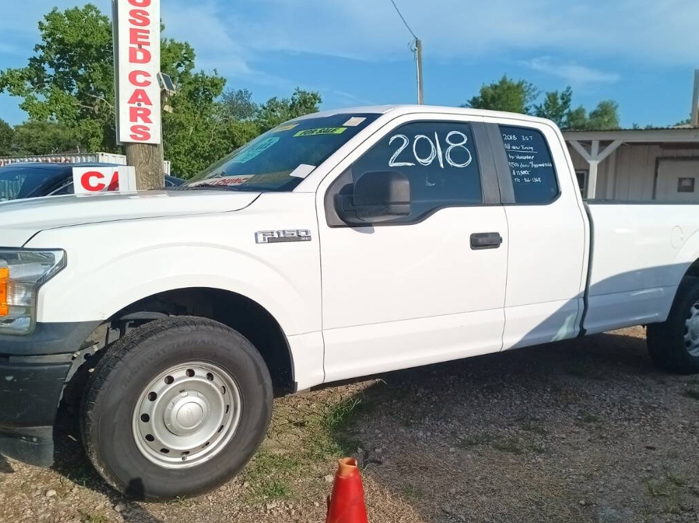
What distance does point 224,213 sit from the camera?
3440 mm

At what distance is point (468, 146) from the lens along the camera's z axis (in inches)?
175

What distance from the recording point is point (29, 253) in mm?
3003

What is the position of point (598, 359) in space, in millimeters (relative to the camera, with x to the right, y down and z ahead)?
(2224, 876, 6356)

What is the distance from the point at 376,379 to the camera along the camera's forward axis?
5.28m

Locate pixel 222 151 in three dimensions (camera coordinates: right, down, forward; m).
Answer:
(-6.51, -5.64, 36.78)

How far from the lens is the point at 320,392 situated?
5.12m

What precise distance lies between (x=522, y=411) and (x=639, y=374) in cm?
158

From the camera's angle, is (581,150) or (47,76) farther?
(47,76)

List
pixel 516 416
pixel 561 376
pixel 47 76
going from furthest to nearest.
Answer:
pixel 47 76, pixel 561 376, pixel 516 416

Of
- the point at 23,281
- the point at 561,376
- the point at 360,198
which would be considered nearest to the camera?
the point at 23,281

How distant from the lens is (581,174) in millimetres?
15548

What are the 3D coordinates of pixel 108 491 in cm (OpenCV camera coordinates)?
(-116, 111, 344)

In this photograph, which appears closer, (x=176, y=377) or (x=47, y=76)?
(x=176, y=377)

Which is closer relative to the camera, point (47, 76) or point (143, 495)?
point (143, 495)

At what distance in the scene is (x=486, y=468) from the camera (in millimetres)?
3867

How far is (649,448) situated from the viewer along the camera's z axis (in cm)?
423

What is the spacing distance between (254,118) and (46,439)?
5469 cm

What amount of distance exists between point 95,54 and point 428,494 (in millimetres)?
38674

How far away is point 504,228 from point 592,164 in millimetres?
10306

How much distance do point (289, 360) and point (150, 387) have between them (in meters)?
0.75

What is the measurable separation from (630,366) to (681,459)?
208 centimetres

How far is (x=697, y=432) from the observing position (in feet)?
14.8
